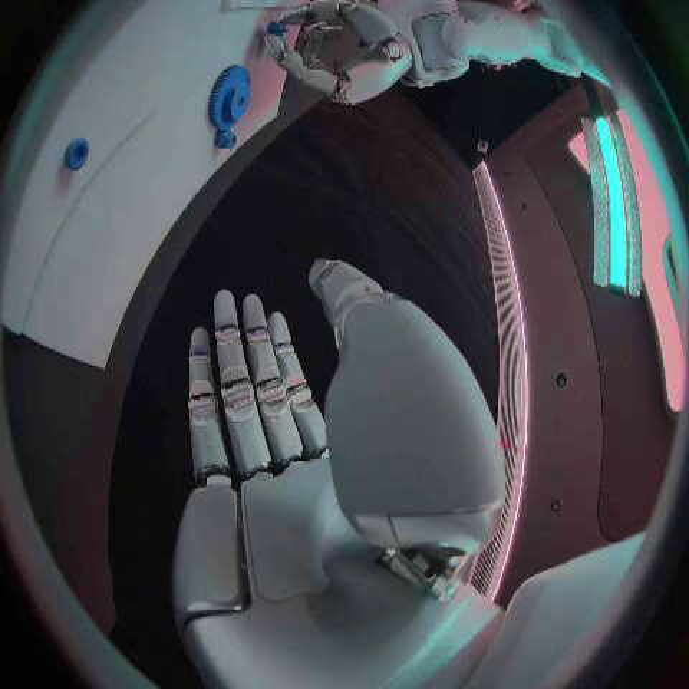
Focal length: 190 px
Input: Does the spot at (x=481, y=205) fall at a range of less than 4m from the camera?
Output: yes
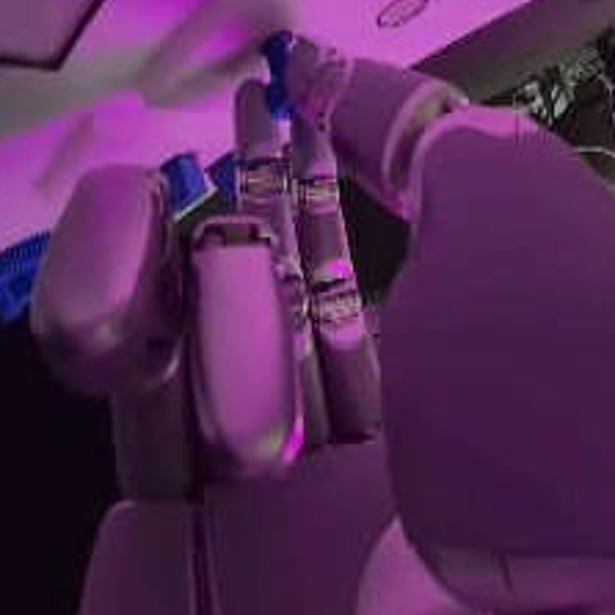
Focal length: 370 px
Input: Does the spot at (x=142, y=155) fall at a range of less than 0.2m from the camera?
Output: yes
